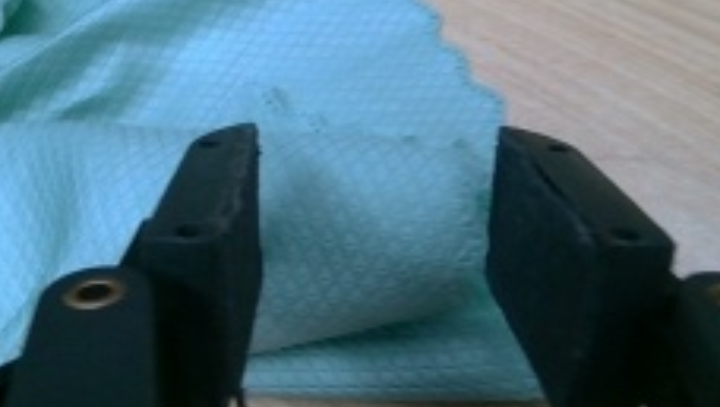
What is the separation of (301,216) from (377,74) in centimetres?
6.7

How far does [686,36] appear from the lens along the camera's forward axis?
0.15 meters

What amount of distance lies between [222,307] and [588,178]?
0.04m

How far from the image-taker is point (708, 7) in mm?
153

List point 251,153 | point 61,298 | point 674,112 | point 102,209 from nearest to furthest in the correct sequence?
1. point 61,298
2. point 251,153
3. point 102,209
4. point 674,112

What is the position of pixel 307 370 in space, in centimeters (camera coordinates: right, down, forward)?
(-1.0, 3.0, 12.6)

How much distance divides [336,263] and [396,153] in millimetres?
19

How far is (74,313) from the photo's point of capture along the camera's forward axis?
0.06m

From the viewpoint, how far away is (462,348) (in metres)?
0.11

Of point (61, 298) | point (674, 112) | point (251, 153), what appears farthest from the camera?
point (674, 112)

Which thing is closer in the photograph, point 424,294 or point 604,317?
point 604,317

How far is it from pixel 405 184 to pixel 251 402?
56mm

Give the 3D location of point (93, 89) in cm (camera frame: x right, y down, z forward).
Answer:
(-6.3, -2.7, 15.8)

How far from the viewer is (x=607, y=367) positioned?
73 millimetres

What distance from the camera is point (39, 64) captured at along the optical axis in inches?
6.03

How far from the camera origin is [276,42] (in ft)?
0.53

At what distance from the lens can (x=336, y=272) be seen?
0.327ft

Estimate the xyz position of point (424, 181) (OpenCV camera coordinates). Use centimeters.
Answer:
(0.9, -0.3, 10.1)

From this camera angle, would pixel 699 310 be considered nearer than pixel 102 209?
Yes

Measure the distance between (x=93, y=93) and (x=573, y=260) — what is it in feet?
0.41

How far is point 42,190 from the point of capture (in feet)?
0.43

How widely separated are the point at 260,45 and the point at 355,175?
0.07 metres

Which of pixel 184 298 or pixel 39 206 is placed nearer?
pixel 184 298
